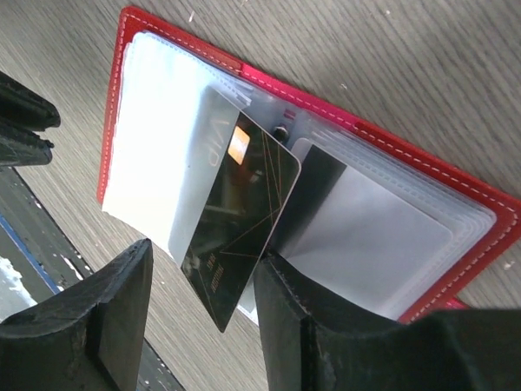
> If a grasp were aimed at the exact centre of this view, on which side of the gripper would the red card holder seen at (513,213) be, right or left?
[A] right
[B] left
[A]
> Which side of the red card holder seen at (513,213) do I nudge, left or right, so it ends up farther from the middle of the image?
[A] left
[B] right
[A]
